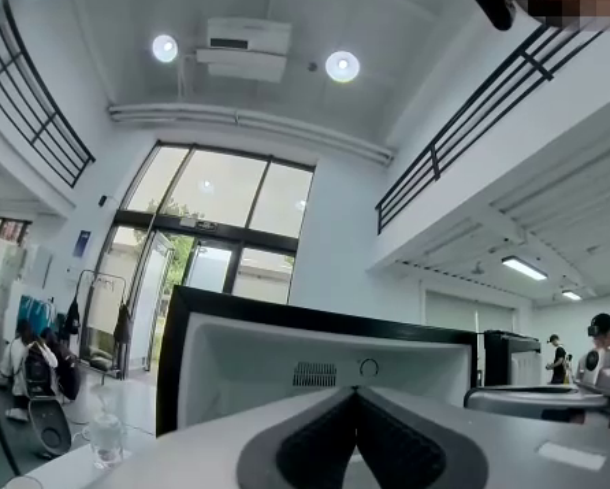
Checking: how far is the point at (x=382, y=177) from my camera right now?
The camera is 384.4 centimetres from the point at (x=382, y=177).
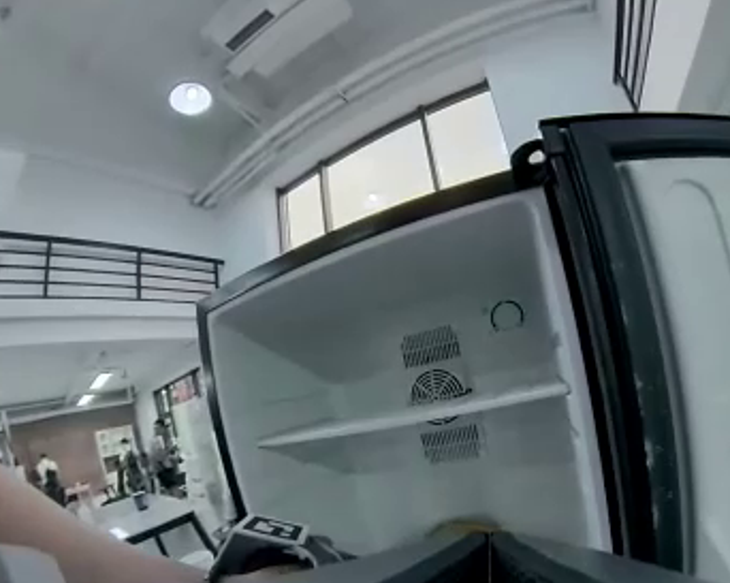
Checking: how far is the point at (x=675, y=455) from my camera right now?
The camera is 10.3 centimetres from the point at (x=675, y=455).
